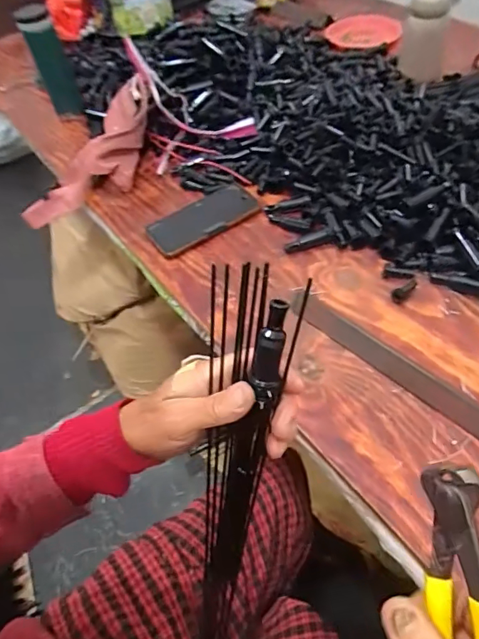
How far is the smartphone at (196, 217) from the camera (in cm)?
66.9
